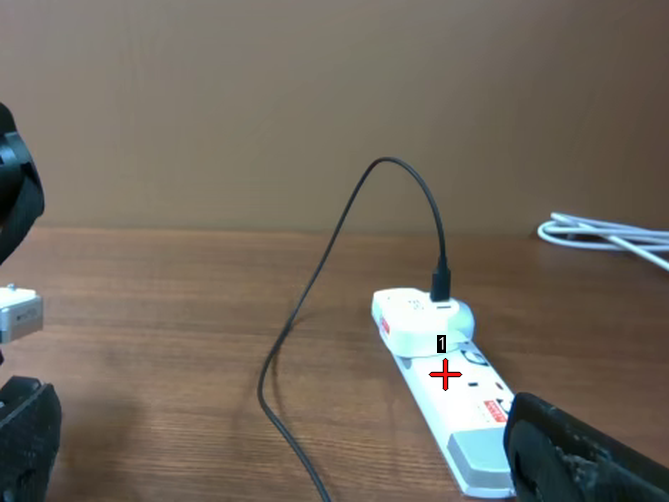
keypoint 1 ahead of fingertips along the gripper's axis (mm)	202
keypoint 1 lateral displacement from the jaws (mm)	119 right
